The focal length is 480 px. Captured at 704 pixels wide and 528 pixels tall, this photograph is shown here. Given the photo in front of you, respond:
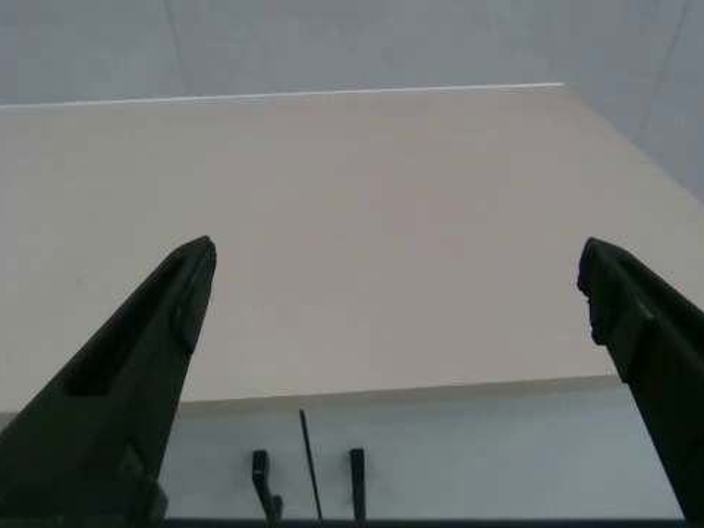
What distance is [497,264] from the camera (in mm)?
408

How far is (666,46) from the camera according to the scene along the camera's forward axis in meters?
0.758

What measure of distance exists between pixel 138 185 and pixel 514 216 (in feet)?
1.247

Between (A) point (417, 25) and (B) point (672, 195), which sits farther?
(A) point (417, 25)

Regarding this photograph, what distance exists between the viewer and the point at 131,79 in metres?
0.755

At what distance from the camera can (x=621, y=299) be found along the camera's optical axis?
0.333 ft

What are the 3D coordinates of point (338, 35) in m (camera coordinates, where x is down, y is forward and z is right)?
(-0.348, 0.730, -0.021)

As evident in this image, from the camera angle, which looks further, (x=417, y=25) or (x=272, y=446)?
(x=417, y=25)

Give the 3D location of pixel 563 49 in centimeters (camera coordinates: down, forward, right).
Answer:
(-34.6, 75.8, 34.1)

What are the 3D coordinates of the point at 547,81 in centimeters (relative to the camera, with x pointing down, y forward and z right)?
(-30.5, 78.8, 32.7)

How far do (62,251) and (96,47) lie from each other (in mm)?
453

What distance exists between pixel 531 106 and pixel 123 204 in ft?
1.711

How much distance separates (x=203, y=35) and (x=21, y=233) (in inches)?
16.77

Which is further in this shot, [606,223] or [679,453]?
[606,223]

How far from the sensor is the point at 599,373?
33.0cm

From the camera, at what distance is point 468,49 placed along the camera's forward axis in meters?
0.752

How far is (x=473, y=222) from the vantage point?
0.450 meters

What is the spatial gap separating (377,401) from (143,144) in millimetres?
423

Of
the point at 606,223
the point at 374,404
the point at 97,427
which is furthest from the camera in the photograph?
the point at 606,223

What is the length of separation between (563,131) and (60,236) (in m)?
0.567

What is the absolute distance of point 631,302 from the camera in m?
0.097

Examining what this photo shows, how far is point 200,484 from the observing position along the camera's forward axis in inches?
16.82

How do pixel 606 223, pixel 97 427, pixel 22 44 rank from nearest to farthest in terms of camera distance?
pixel 97 427 < pixel 606 223 < pixel 22 44
